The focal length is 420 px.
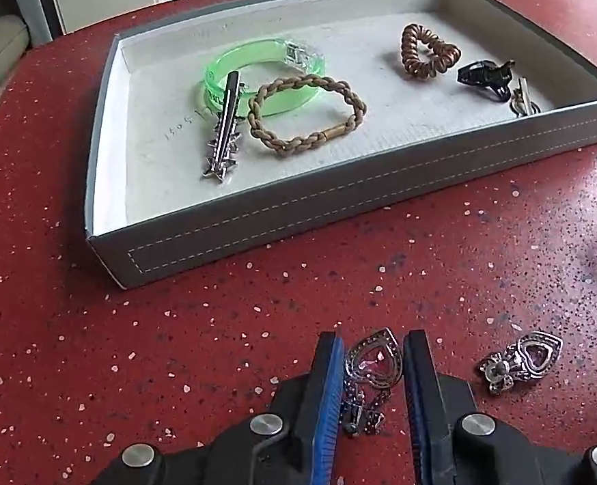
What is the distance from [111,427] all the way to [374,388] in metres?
0.099

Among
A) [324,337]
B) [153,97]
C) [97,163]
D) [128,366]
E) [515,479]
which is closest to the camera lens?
[515,479]

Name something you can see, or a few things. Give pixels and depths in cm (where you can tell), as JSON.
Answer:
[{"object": "small metal clip", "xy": [522, 100], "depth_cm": 22.9}, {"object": "green bangle", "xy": [259, 55]}, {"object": "grey tray", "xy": [363, 188], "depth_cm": 17.0}, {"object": "red speckled worktop", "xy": [233, 300], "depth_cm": 16.6}, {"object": "silver bar clip", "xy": [225, 130], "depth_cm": 20.7}, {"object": "silver heart-shaped clip", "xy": [370, 365], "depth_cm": 13.2}]

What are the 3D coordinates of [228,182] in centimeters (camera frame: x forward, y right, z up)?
(20.2, -3.4, 2.9)

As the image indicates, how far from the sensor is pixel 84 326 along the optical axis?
165 mm

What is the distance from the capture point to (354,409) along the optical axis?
0.423 feet

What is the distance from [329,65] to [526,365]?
0.219 metres

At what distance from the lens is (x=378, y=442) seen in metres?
0.126

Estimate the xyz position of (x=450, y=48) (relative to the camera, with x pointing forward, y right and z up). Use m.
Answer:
(0.232, 0.091, 0.123)

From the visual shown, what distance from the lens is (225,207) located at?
153mm

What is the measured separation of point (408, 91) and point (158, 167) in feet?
0.498

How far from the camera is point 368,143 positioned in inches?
8.26

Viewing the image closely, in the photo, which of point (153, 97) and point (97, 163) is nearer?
point (97, 163)

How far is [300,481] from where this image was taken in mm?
65

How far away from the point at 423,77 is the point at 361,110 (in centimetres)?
6.1

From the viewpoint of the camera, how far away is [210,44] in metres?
0.297

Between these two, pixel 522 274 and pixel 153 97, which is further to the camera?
pixel 153 97

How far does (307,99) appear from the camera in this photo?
0.236 m
